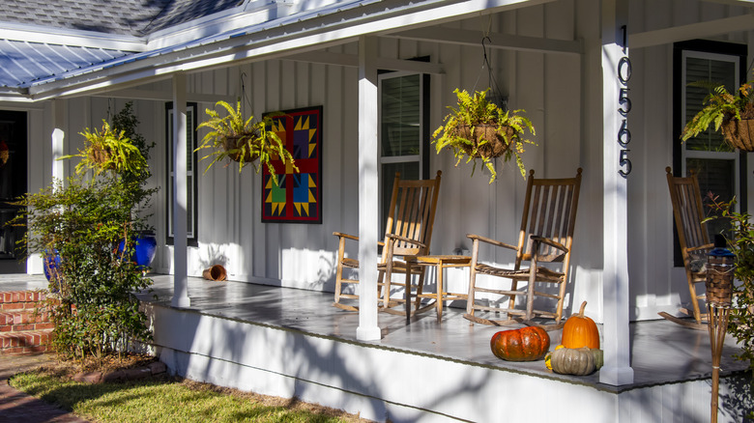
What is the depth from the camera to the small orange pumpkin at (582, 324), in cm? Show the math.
Opposite edges: (583, 301), (583, 347)
Real size across the line of sight ~ 23.5 cm
Size in the image = 347 - 301 = 46 px
Focal length ~ 870 px
Depth = focal length * real size / size in the image = 870 * 23.5 / 46 = 444.5 cm
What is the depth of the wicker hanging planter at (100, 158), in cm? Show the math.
Opposite edges: (89, 157), (112, 157)
Real size across the line of sight ~ 20.2 cm
Size in the image = 112 - 89 = 23 px
Depth = focal length * real size / size in the image = 870 * 20.2 / 23 = 764.1 cm
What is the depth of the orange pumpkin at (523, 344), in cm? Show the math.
Opposite edges: (490, 344), (550, 344)
Real size across the line of sight ~ 30.5 cm
Size in the image = 550 - 490 = 60 px
Depth = focal length * real size / size in the image = 870 * 30.5 / 60 = 442.2 cm
